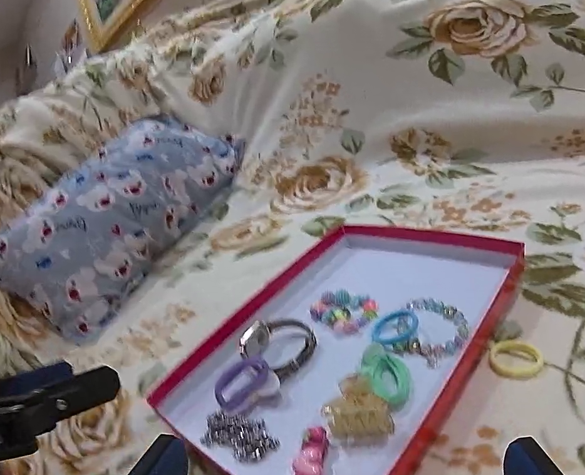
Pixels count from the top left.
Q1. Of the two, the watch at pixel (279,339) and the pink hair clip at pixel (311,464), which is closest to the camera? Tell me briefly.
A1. Going with the pink hair clip.

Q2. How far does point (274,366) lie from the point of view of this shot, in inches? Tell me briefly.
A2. About 12.1 inches.

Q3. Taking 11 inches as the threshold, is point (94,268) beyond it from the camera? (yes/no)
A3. Yes.

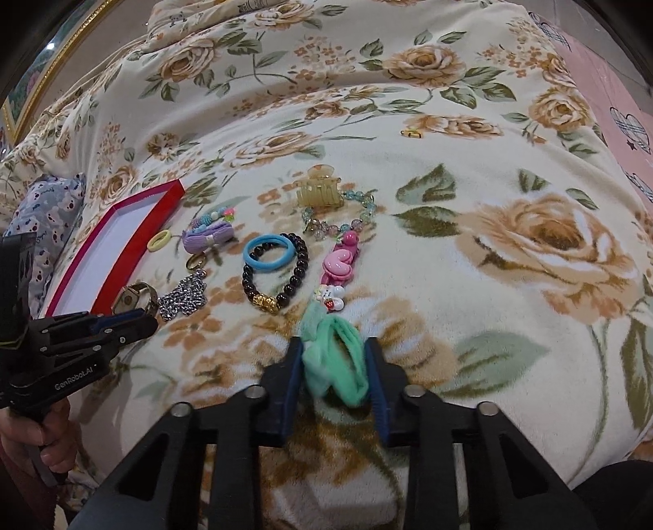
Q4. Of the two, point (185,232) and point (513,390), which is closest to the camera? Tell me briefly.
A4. Going with point (513,390).

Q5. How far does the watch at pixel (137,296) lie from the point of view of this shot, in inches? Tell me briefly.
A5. About 8.0 inches.

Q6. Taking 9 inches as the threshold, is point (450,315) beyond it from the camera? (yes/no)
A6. No.

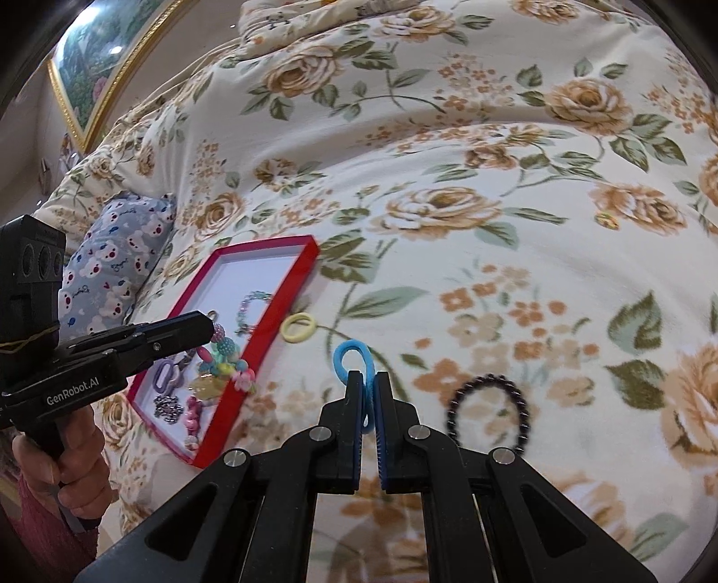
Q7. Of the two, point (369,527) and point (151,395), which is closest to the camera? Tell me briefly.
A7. Going with point (369,527).

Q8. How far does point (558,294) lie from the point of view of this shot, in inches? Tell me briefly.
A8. About 7.2 inches.

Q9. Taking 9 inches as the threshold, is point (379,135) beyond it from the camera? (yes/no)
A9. Yes.

